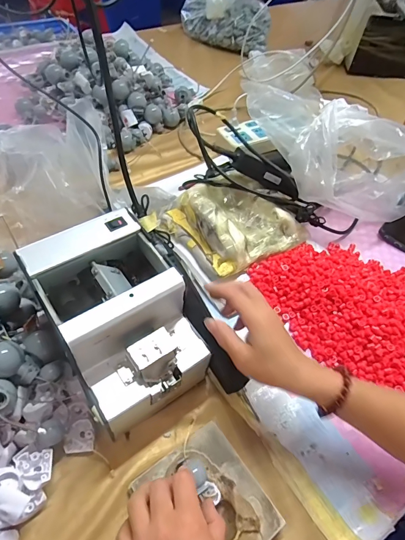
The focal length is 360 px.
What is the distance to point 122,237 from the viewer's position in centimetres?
39.3

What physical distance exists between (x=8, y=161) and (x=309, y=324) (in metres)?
0.48

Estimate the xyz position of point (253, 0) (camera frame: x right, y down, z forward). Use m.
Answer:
(0.165, -0.869, 1.164)

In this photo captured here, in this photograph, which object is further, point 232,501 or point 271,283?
point 271,283

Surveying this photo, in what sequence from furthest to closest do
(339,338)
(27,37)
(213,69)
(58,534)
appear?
(27,37)
(213,69)
(339,338)
(58,534)

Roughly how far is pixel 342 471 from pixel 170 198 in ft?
1.50

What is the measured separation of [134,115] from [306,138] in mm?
380

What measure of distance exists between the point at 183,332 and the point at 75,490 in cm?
19.2

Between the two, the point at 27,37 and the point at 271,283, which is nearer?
the point at 271,283

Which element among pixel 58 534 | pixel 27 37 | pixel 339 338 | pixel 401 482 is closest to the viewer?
pixel 58 534

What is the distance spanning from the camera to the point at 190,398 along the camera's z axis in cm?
43.6

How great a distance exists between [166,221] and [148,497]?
1.261ft

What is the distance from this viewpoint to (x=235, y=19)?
114.4 cm

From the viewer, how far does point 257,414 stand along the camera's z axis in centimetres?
42.9

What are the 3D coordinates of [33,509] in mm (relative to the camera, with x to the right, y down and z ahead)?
(-164, 232, 349)

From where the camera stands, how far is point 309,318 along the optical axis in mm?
509

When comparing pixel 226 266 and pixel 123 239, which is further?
pixel 226 266

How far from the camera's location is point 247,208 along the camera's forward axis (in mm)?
615

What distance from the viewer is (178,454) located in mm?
369

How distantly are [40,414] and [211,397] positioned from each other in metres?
0.19

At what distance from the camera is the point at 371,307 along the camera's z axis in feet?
1.68

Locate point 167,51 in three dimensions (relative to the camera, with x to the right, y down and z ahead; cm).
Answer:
(-11.1, -70.3, 116.2)

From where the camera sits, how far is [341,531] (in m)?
0.37
